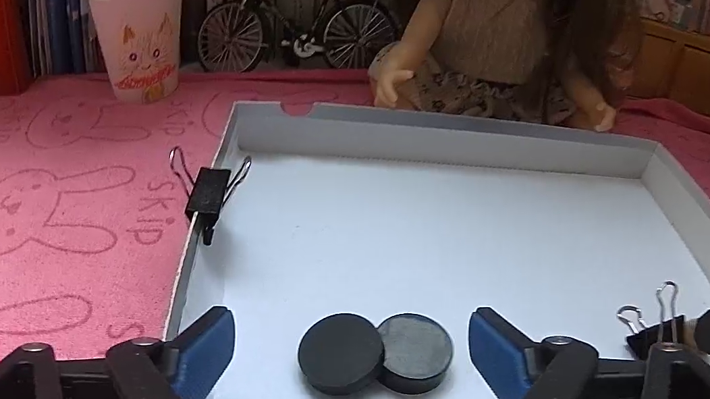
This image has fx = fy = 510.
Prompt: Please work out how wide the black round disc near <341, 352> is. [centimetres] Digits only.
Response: 3.3

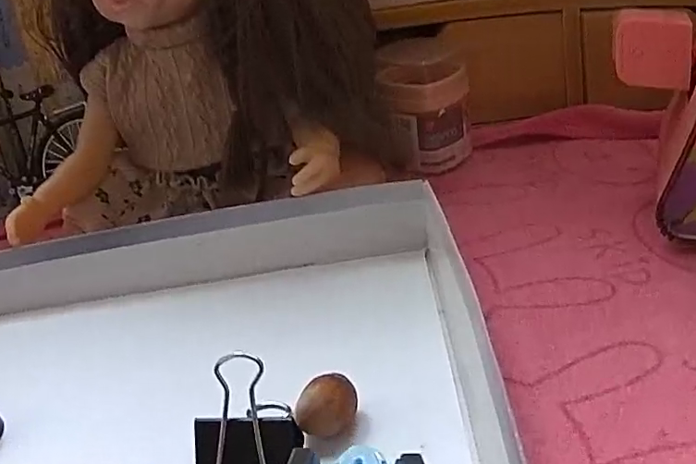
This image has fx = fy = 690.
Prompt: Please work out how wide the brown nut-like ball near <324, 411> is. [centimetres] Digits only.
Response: 2.0

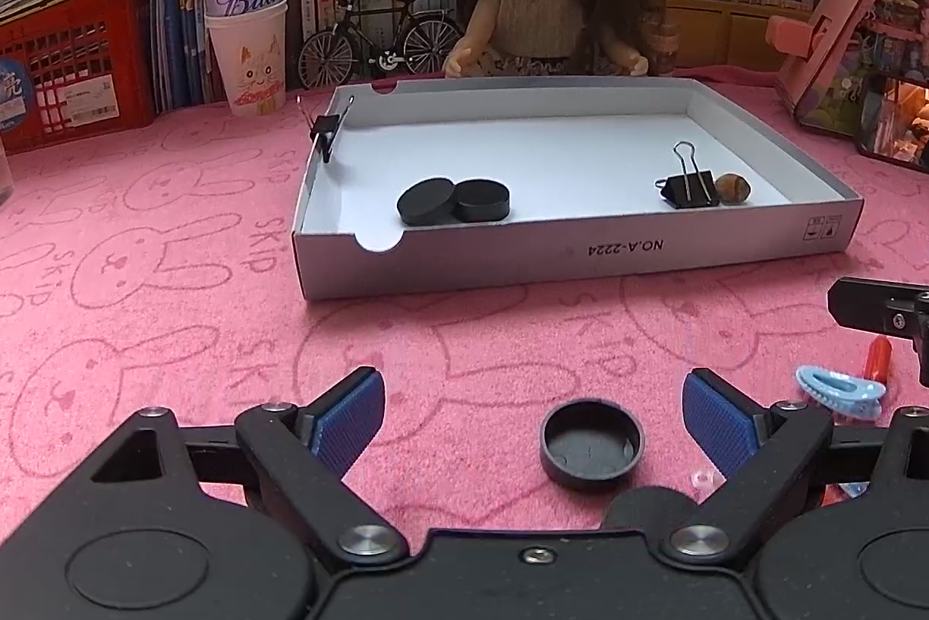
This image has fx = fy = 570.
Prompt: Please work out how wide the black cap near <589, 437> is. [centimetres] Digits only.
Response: 3.5

